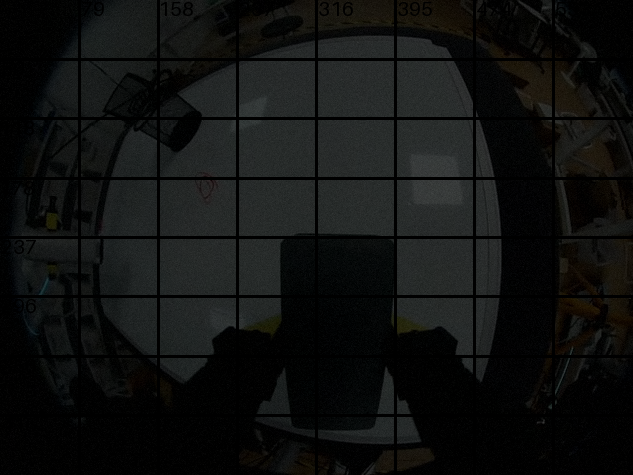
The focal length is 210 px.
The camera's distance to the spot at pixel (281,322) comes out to 9.3cm.
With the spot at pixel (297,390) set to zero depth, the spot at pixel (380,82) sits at 12.1cm.
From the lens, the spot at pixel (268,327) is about 9.0cm away.
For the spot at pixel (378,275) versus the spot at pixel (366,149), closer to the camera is the spot at pixel (378,275).
